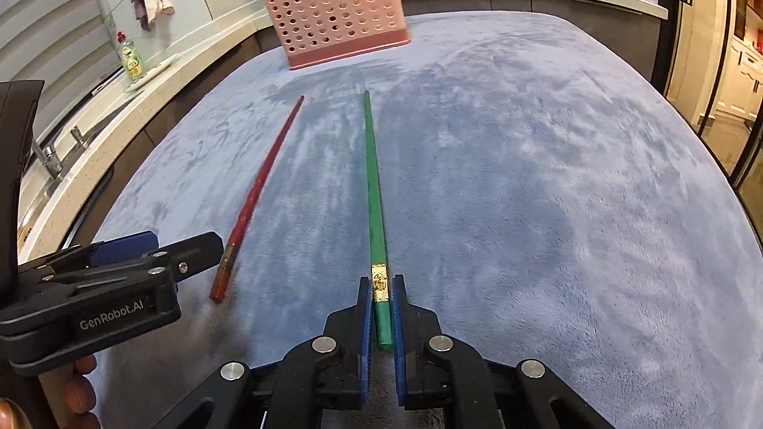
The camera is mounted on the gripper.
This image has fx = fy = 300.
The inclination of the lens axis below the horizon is 48°.
